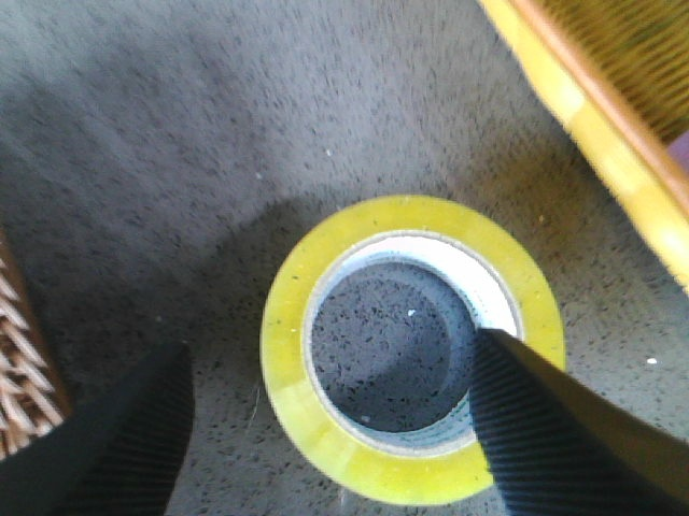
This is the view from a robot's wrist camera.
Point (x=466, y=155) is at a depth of 268 millimeters.
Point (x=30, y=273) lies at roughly 246 millimeters from the camera.
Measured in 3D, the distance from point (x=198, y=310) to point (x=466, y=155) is 152 millimeters.
